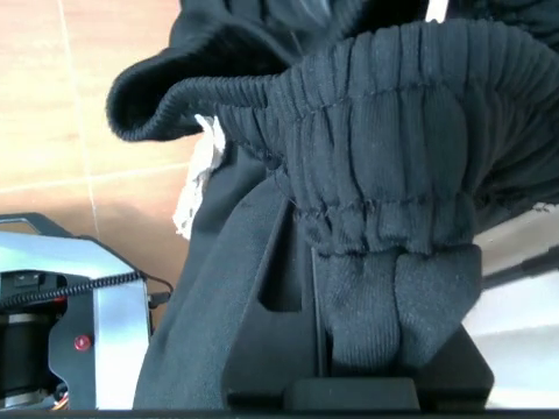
The distance between the lens and point [114, 169] is 1.125 m.
Of point [11, 256] and point [27, 33], the more remote from the camera is point [27, 33].
The camera is separated from point [15, 142] by 1.081 m.
The picture puts point [42, 34] at a depth of 1.232 m.
The depth at point [71, 256] is 0.798 m.
The distance of point [71, 256] from point [42, 34] is about 0.847 m.
Point [163, 203] has a depth from the camera of 1.125 m.
